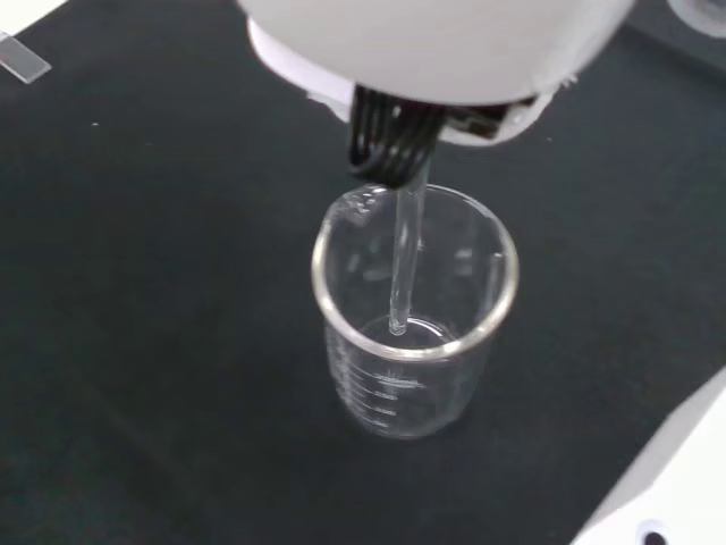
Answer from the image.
the spot at pixel column 580, row 335 z-depth = 32 centimeters.
depth reading for the spot at pixel column 601, row 131 = 38 centimeters.
the spot at pixel column 40, row 211 depth from viewpoint = 36 centimeters.
depth at the spot at pixel column 462, row 269 = 27 centimeters.
depth of the spot at pixel column 83, row 112 = 40 centimeters.
